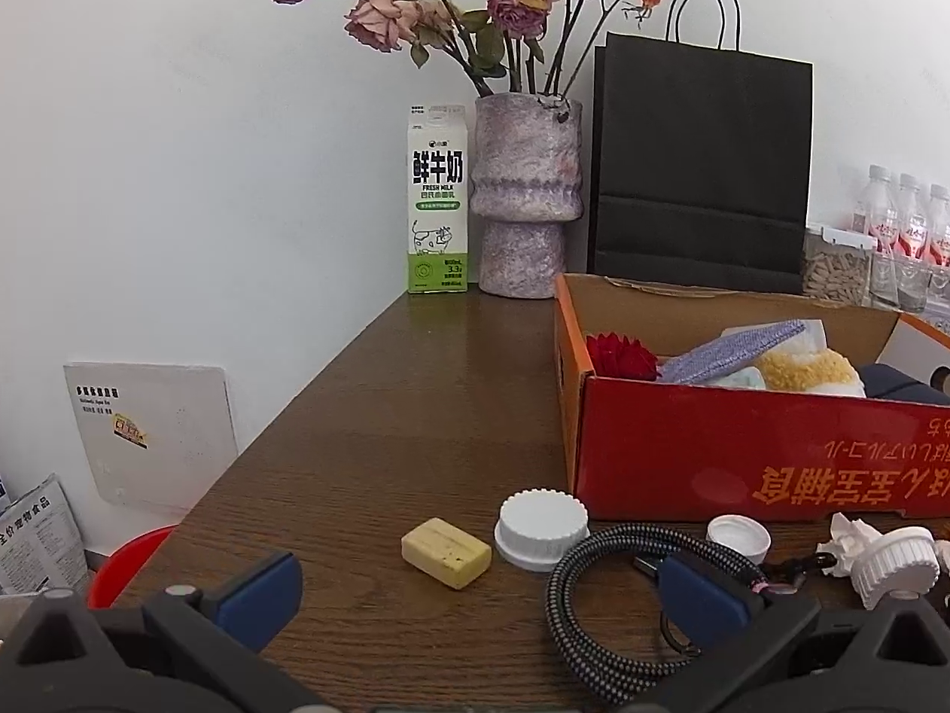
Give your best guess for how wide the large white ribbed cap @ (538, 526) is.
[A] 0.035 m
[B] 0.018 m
A
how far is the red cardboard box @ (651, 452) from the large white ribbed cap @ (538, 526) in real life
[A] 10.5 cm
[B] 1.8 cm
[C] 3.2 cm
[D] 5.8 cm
D
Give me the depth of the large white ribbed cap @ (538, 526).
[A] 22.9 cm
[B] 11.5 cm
A
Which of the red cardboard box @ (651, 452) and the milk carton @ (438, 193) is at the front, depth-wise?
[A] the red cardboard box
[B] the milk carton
A
